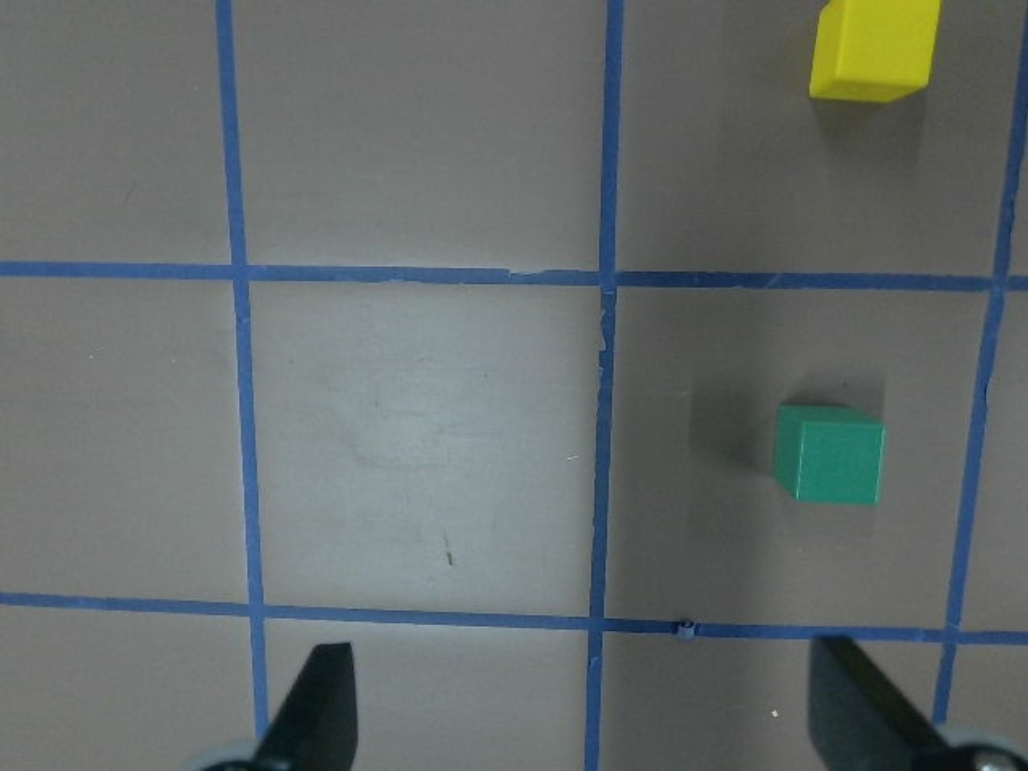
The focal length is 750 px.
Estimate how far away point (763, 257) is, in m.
0.465
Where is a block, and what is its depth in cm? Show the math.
Location: (876, 44)
Endpoints: (815, 51), (932, 51)
Apparent size = 932 - 815 = 117 px
Physical size ≈ 6.0 cm
Distance = focal length × physical size / apparent size = 750 × 6.0 / 117 = 38.5 cm
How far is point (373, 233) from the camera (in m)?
0.474
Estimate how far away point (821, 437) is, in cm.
43.3
